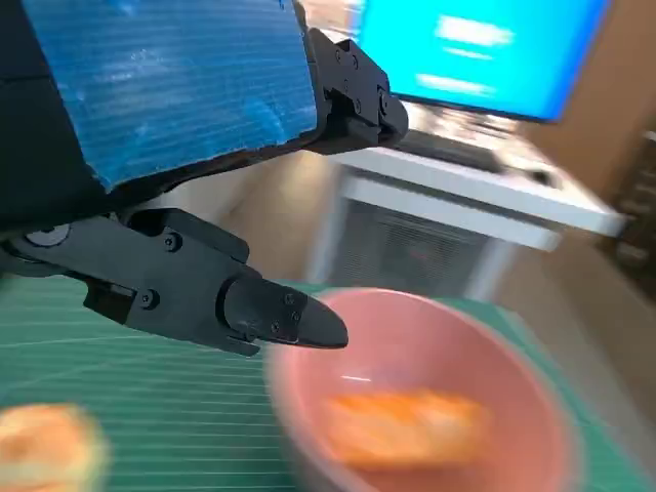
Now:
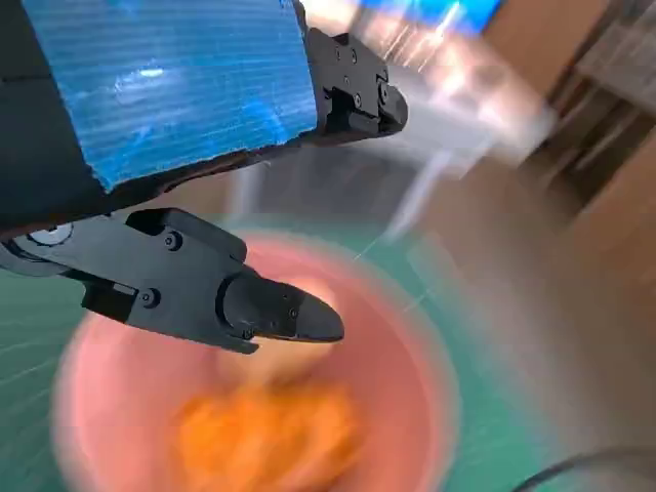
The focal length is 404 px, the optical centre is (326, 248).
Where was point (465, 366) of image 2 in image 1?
[582, 412]
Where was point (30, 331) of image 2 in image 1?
[213, 355]
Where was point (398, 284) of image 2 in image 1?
[502, 334]
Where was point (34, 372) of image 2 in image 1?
[221, 385]
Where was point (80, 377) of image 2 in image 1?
[290, 371]
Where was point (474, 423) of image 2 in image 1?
[601, 466]
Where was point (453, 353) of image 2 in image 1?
[567, 398]
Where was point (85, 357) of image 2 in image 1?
[290, 357]
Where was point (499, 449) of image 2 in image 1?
out of view
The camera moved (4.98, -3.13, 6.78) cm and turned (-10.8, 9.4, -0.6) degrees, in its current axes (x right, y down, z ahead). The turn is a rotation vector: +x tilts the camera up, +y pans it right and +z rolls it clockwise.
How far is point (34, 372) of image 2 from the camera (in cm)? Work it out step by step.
Same point in image 1: (221, 385)
Lens distortion: small
With the camera's turn undone = (221, 385) rotated by (10.8, -9.4, 0.6) degrees = (152, 308)
Shift in x = 152 - 34 = 118 px
Pixels from centre = 152 - 326 = -174 px
Depth = (focal length · move right - pixels from centre · move ahead) / shift = (404 · 4.98 - (-174) · 6.78) / 118 = (2011.92 - (-1179.72)) / 118 = 3191.64 / 118 = 27.0 cm
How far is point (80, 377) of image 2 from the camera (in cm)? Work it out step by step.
Same point in image 1: (290, 371)
Lens distortion: small
With the camera's turn undone = (290, 371) rotated by (10.8, -9.4, 0.6) degrees = (223, 293)
Shift in x = 223 - 80 = 143 px
Pixels from centre = 223 - 326 = -103 px
Depth = (focal length · move right - pixels from centre · move ahead) / shift = (404 · 4.98 - (-103) · 6.78) / 143 = (2011.92 - (-698.34)) / 143 = 2710.26 / 143 = 19.0 cm
